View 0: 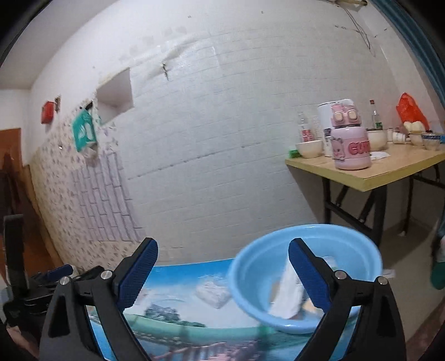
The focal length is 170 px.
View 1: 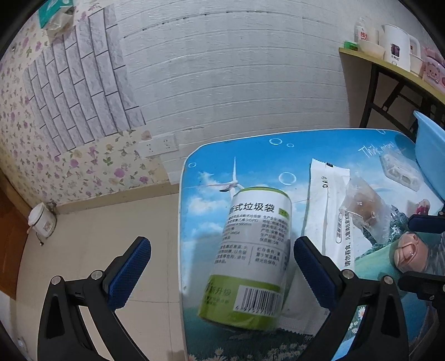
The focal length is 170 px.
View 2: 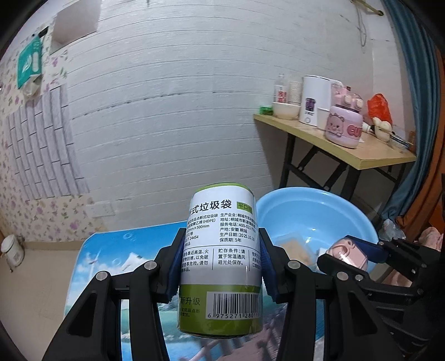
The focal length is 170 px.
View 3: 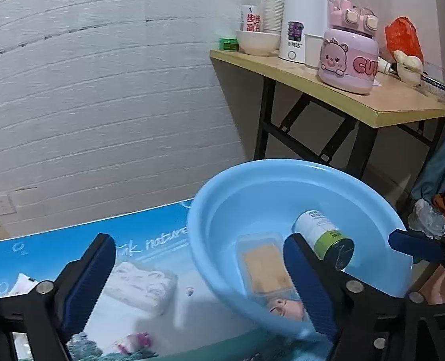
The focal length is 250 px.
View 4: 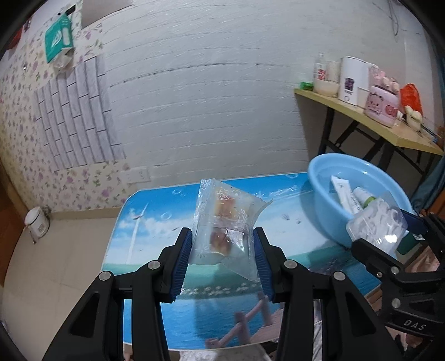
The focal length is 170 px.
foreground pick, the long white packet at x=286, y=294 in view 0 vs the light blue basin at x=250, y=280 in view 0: The long white packet.
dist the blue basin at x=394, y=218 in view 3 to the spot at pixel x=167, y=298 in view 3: 29 cm.
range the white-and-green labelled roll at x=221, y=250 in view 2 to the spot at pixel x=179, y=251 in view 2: 3 cm.
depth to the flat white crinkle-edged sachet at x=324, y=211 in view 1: 13 cm.
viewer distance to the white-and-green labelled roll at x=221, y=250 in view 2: 8 cm.
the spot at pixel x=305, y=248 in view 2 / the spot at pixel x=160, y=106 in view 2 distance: 73 cm.
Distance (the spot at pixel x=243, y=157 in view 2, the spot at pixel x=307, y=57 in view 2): 71 cm.
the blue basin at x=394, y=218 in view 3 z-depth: 25 cm.
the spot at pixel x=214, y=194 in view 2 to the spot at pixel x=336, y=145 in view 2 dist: 41 cm.
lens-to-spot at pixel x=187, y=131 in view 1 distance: 70 cm.
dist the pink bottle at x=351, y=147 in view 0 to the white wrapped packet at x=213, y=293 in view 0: 44 cm.
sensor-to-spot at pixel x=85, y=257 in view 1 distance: 72 cm.
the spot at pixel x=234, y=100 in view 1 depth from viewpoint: 63 cm.
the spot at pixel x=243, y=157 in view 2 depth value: 88 cm.
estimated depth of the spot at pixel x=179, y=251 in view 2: 9 cm.
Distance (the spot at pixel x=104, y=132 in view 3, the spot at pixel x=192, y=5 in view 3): 49 cm.
